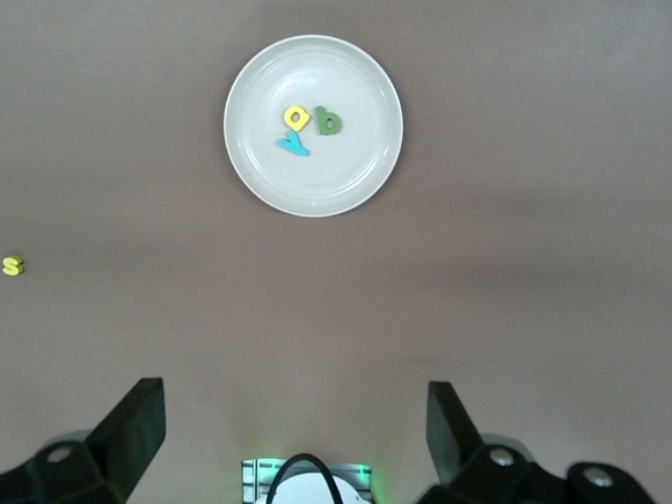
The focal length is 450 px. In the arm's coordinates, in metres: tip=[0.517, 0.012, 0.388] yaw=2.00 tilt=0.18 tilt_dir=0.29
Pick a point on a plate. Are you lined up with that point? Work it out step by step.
Plate: pixel (309, 170)
Spot straight below the gripper: (325, 184)
Error right in the picture ≈ -0.018 m
Error up in the picture ≈ 0.017 m
Picture right, in the arm's axes = (cos(yaw), sin(yaw)) = (cos(2.00), sin(2.00)) = (-0.416, 0.909)
Picture up, in the arm's axes = (-sin(yaw), cos(yaw)) = (-0.909, -0.416)
Move = error right × picture right + error up × picture up = -0.018 × (-0.416, 0.909) + 0.017 × (-0.909, -0.416) = (-0.008, -0.023) m
New position = tip + move = (0.517, 0.012) + (-0.008, -0.023) = (0.509, -0.011) m
Distance to move = √((-0.008)² + (-0.023)²) = 0.024 m
Lined up (within 0.02 m)? 0.024 ≥ 0.02, so no
